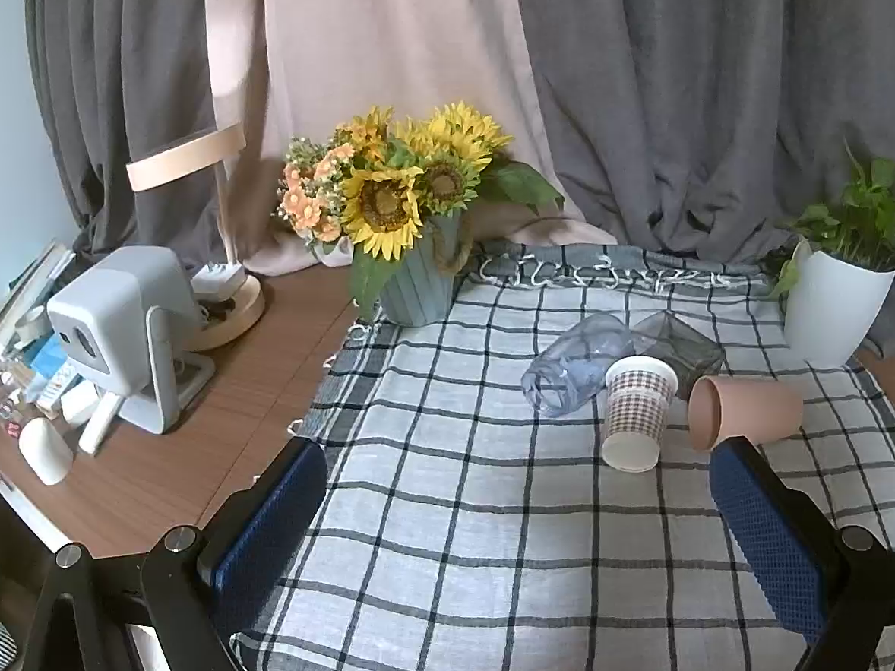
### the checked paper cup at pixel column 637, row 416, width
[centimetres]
5.8 cm

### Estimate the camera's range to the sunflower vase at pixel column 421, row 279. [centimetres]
55.4 cm

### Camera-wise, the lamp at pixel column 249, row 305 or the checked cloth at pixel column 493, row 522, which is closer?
the checked cloth

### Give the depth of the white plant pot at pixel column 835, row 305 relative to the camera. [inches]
18.0 in

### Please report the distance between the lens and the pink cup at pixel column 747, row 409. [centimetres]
38.3 cm

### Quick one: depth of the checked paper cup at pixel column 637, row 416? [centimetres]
39.0 cm

